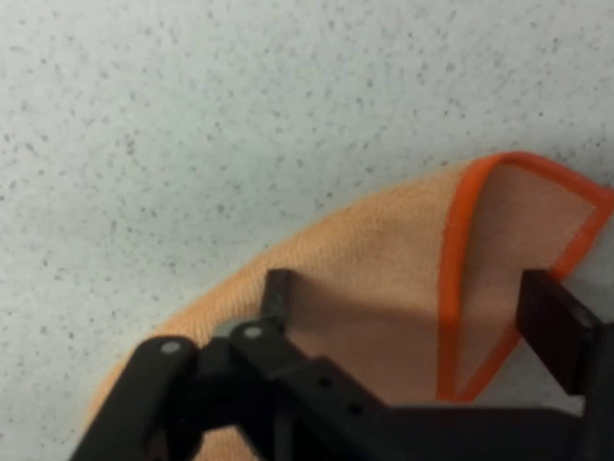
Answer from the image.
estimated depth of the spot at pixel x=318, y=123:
14.9 cm
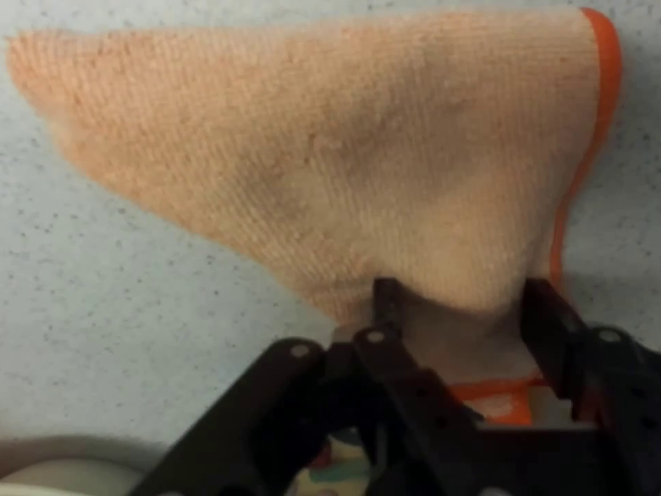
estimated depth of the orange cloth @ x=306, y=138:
14.3 cm
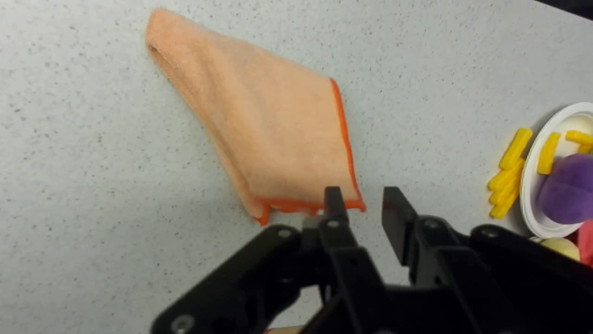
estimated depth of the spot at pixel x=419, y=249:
12.0 cm
